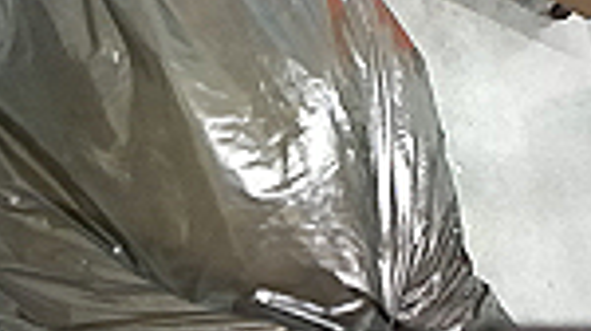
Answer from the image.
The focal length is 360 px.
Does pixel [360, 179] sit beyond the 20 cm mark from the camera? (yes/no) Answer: no
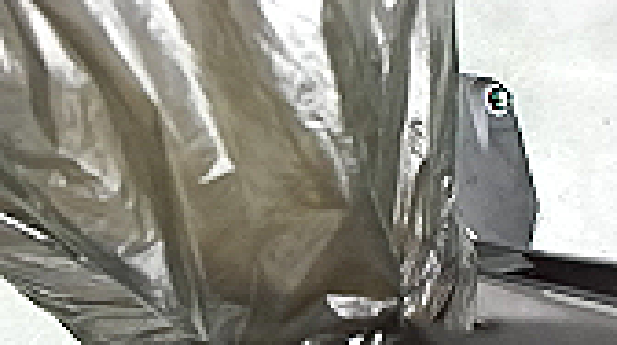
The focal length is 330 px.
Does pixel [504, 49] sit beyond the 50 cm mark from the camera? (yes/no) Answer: yes
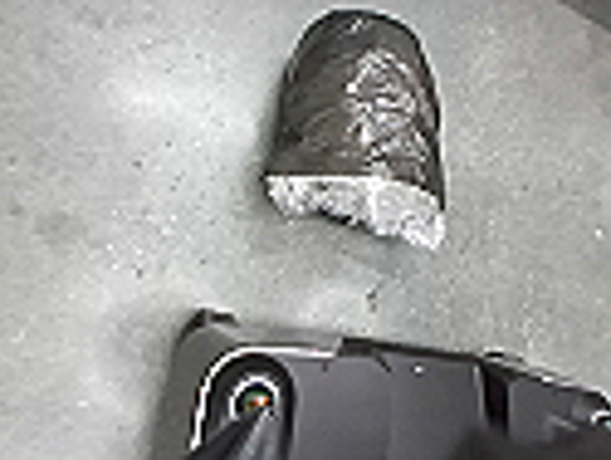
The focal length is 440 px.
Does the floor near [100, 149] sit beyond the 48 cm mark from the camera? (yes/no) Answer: yes
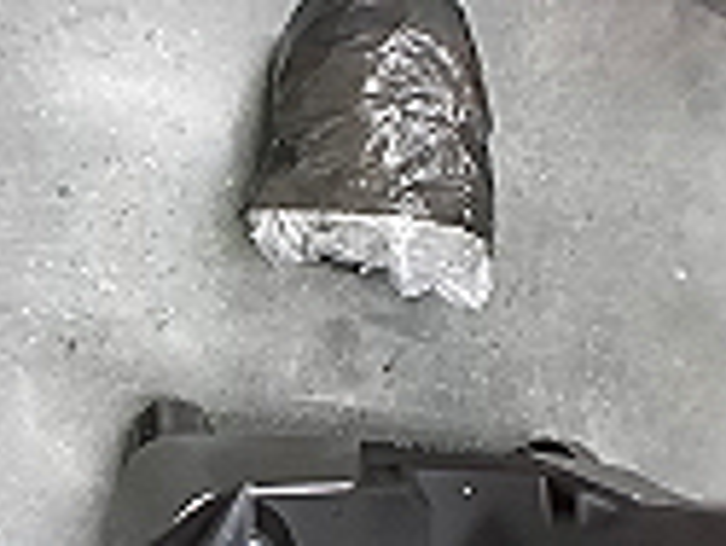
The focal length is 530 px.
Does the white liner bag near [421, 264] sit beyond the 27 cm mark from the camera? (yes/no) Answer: yes
